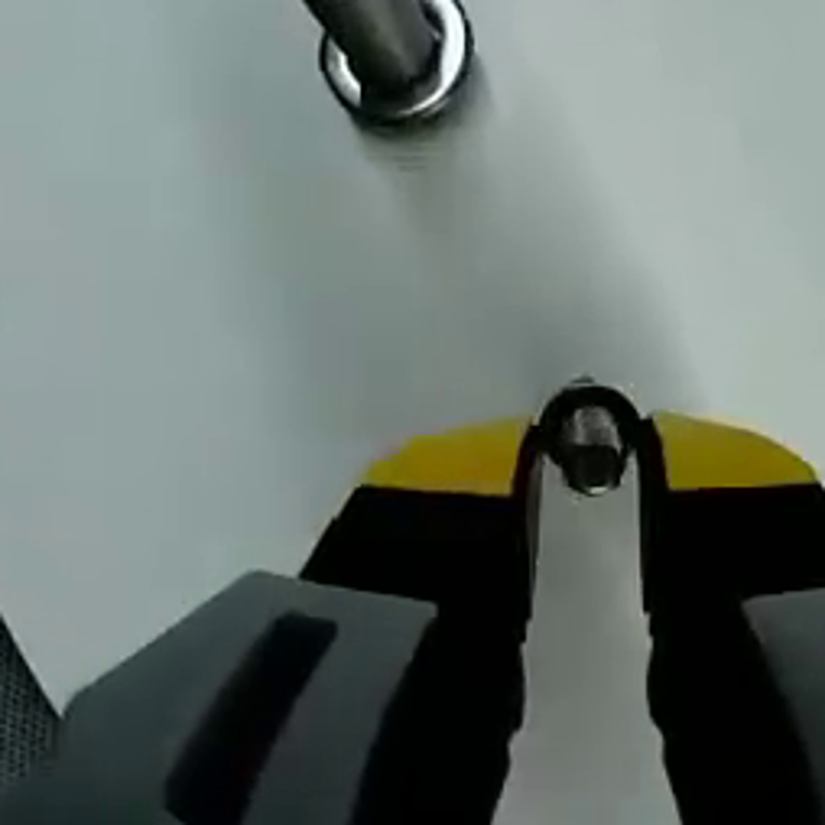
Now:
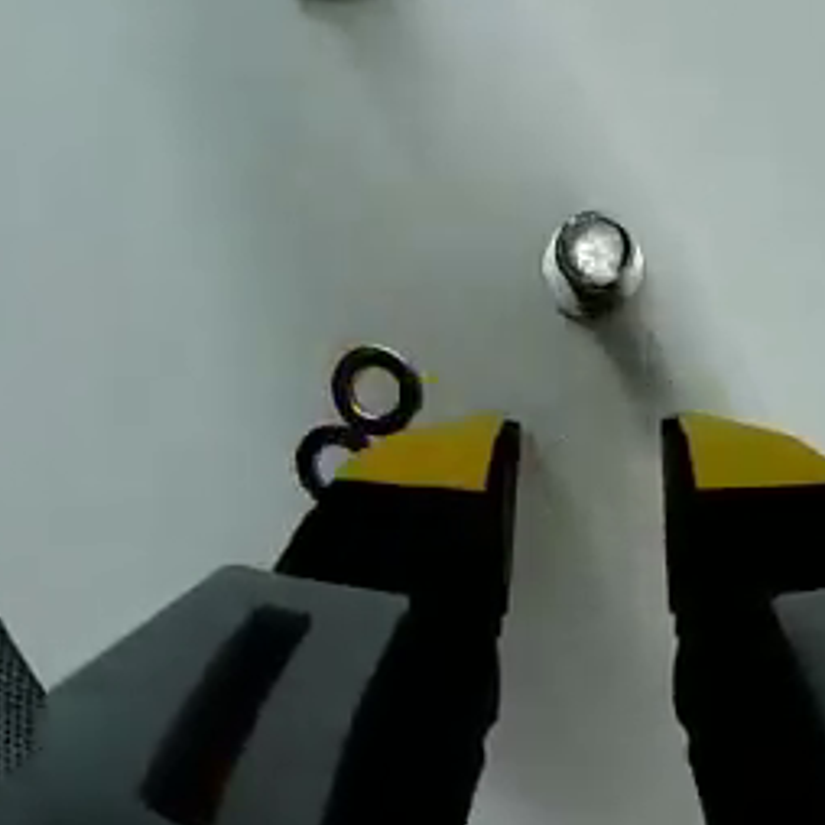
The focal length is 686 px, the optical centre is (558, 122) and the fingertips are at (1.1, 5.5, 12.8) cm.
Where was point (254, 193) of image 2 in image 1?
[305, 318]
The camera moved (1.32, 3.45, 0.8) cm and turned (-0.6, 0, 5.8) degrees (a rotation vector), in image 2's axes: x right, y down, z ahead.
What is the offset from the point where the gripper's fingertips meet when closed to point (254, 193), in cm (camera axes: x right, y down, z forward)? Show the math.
Same point in image 1: (305, 318)
Lens distortion: too large to triangulate
Depth by eye ≈ 14.3 cm
Right of the camera ≈ -6.8 cm
Down from the camera ≈ 1.6 cm
Offset = (right, down, depth) - fingertips = (-6.8, 1.6, 14.3) - (1.1, 5.5, 12.8) = (-7.9, -3.9, 1.5) cm
Between the fingers? no
